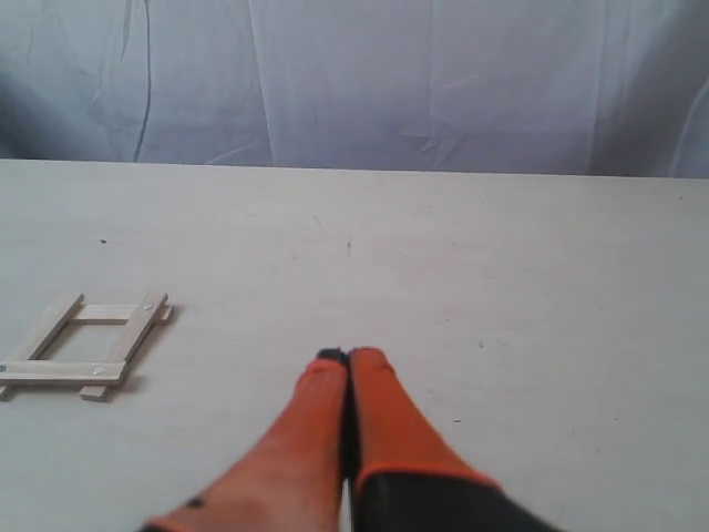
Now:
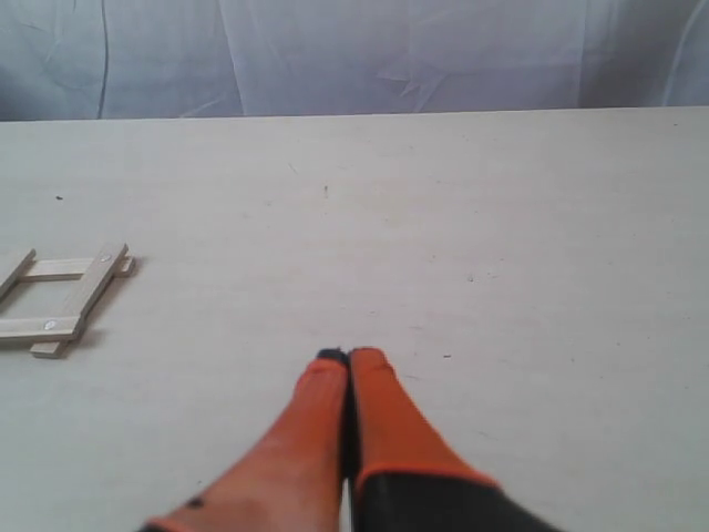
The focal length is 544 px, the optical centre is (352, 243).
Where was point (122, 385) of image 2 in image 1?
[162, 430]
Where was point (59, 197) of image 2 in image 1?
[103, 241]
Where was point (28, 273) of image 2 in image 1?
[77, 316]
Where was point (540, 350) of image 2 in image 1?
[541, 420]
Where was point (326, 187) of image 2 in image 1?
[349, 244]
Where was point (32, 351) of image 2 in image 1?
[81, 394]
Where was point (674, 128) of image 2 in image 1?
[678, 201]
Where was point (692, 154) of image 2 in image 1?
[694, 230]
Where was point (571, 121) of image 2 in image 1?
[581, 189]
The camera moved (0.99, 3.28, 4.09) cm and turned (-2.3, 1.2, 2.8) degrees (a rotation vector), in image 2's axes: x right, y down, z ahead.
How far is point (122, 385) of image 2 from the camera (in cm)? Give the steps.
Same point in image 1: (162, 430)
Lens distortion: small
Without the rotation = (162, 430) rotated by (2.3, -1.2, -2.8) degrees = (161, 416)
Shift in x = 161 - 122 = 39 px
Pixels from centre = 161 - 352 = -191 px
Depth = (focal length * move right - pixels from centre * move ahead) / shift = (544 * 0.99 - (-191) * 4.09) / 39 = (538.56 - (-781.19)) / 39 = 1319.75 / 39 = 33.8 cm
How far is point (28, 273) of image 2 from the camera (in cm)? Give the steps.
Same point in image 1: (77, 316)
Lens distortion: small
Without the rotation = (77, 316) rotated by (2.3, -1.2, -2.8) degrees = (67, 308)
Shift in x = 67 - 28 = 39 px
Pixels from centre = 67 - 352 = -285 px
Depth = (focal length * move right - pixels from centre * move ahead) / shift = (544 * 0.99 - (-285) * 4.09) / 39 = (538.56 - (-1165.65)) / 39 = 1704.21 / 39 = 43.7 cm
